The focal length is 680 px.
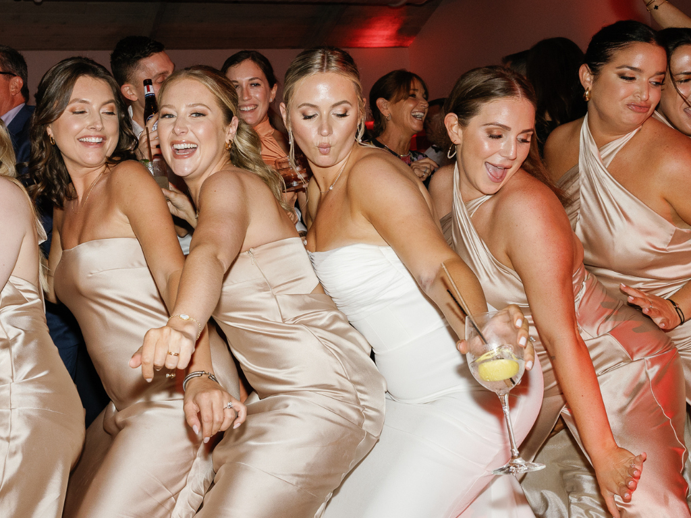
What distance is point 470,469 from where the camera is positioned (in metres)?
2.09

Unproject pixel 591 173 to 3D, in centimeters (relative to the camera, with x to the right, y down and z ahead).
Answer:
(103, -36, 282)

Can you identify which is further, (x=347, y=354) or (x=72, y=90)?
(x=72, y=90)

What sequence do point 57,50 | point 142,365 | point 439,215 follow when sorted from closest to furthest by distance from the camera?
point 142,365, point 439,215, point 57,50

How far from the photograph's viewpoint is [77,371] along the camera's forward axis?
370cm

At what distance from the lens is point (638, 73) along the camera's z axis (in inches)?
105

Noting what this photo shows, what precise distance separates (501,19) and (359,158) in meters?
7.92

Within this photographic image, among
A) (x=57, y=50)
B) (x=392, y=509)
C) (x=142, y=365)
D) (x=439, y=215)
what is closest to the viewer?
(x=142, y=365)

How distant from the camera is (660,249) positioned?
2.69 meters

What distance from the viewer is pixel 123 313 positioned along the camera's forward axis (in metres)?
2.38

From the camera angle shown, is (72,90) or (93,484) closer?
(93,484)

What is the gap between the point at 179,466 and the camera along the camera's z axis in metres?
2.26

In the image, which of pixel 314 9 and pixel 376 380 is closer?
pixel 376 380

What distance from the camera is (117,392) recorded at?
2423 millimetres

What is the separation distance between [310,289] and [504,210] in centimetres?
71

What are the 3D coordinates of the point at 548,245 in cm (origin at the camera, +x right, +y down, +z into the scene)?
(65, -4, 215)

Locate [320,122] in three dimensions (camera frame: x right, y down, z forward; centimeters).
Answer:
(-9, -47, 236)

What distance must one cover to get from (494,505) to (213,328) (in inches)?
48.0

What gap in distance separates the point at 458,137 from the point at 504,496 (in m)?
1.31

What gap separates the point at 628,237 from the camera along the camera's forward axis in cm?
272

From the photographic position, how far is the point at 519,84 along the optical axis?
2423mm

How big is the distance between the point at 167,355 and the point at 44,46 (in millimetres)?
9164

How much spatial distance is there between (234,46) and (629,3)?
233 inches
